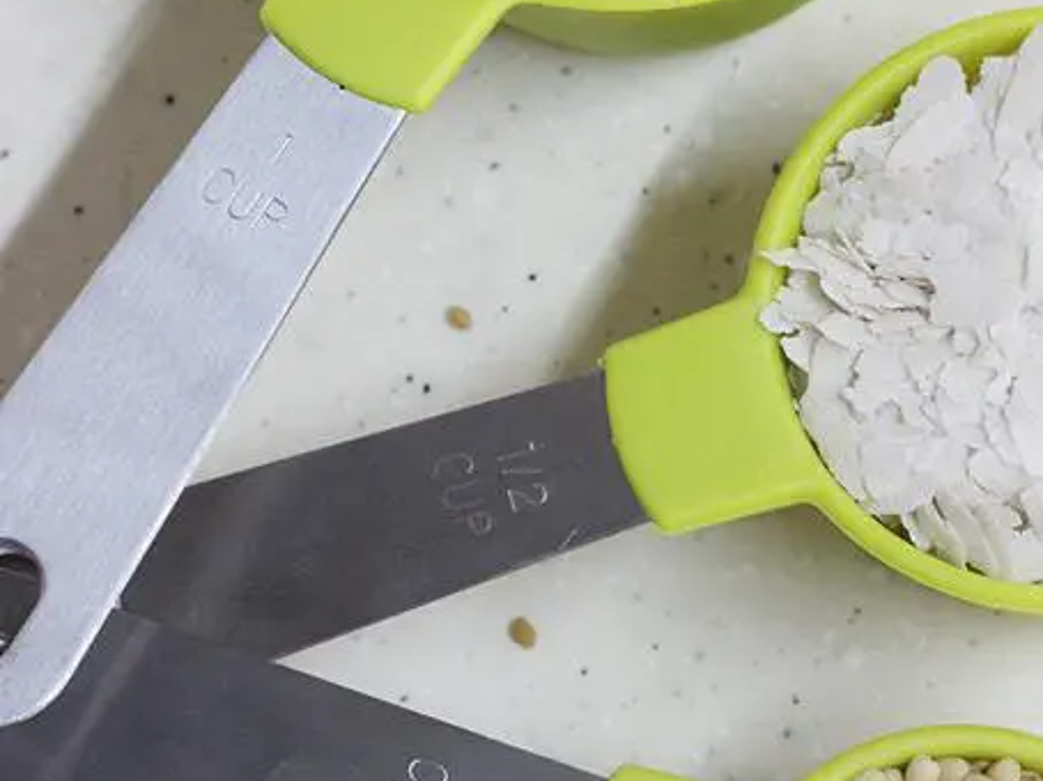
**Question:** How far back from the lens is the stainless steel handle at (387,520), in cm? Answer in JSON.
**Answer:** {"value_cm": 42.0}

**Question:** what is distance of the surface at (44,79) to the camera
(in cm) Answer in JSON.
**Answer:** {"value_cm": 44.7}

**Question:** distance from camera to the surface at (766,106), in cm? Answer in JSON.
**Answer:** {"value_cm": 44.9}

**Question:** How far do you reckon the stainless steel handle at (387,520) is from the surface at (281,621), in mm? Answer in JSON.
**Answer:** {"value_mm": 18}

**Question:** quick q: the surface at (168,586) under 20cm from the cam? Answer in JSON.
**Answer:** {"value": false}

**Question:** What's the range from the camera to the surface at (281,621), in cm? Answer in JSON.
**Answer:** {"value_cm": 42.2}

